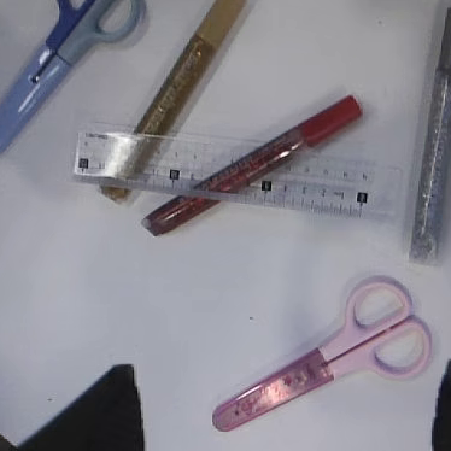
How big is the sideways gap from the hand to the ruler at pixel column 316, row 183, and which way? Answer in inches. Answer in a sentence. The arm's lateral step to align the jaws with the ruler at pixel column 316, row 183 is 0.8 inches right.
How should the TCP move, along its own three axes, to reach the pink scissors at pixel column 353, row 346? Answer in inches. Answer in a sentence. The hand-frame displacement from the fingertips to the pink scissors at pixel column 353, row 346 is 1.5 inches right, 3.9 inches down and 6.4 inches forward.
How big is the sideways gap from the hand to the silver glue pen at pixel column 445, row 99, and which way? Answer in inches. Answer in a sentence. The arm's lateral step to align the jaws with the silver glue pen at pixel column 445, row 99 is 3.4 inches right.
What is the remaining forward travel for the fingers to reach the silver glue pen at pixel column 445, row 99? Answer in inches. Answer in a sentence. To be level with the silver glue pen at pixel column 445, row 99, the gripper must still advance 8.1 inches.
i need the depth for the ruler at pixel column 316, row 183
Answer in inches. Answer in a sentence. The ruler at pixel column 316, row 183 has a depth from the camera of 12.0 inches.
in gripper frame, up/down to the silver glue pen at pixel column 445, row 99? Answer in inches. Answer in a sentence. In the end effector frame, the vertical misalignment between the approach axis and the silver glue pen at pixel column 445, row 99 is 0.8 inches up.
